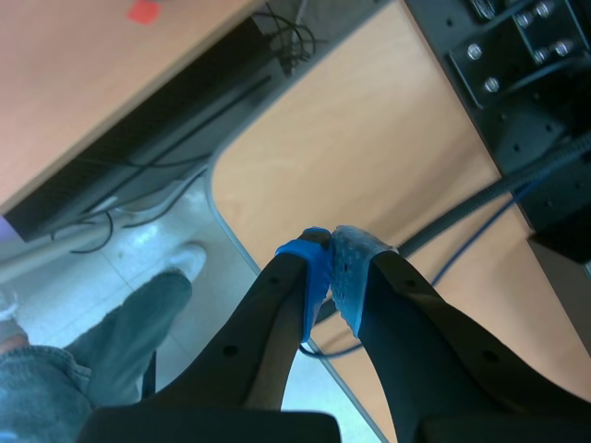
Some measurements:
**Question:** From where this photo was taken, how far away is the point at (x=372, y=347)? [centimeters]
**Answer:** 10.7

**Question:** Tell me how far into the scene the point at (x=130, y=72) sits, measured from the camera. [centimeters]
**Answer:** 32.8

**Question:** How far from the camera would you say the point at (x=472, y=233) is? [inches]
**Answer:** 13.3

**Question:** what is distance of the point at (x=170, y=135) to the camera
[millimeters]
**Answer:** 511

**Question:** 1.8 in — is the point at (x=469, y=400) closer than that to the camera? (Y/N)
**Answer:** N

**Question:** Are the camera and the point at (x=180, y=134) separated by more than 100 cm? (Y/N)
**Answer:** N

